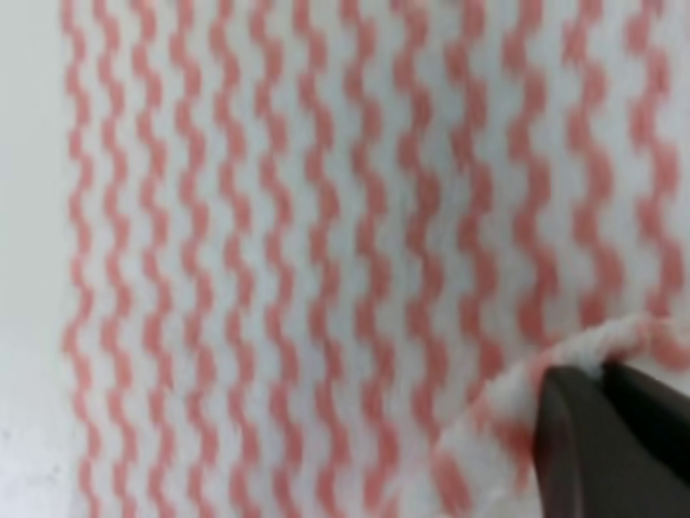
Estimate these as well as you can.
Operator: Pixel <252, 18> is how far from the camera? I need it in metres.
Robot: 0.185 m
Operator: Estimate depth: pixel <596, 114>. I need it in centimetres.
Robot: 15.4 cm
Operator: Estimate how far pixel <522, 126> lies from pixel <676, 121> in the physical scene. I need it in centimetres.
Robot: 3.3 cm
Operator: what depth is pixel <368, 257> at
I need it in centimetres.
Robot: 17.0 cm
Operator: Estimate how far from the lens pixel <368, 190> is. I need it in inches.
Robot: 6.7 in
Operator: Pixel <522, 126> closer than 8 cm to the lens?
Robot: no
